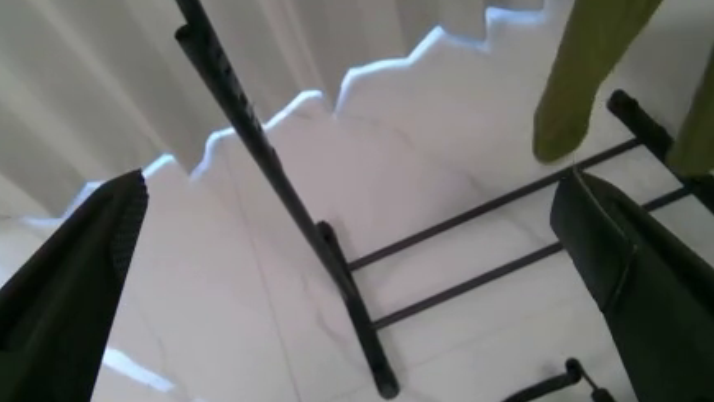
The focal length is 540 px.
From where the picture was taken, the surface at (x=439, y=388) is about 1.00 m away.
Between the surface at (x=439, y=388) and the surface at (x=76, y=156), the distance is 1.03 m.
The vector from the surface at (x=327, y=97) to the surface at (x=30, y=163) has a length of 0.76 m.
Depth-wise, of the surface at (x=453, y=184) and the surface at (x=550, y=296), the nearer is the surface at (x=550, y=296).
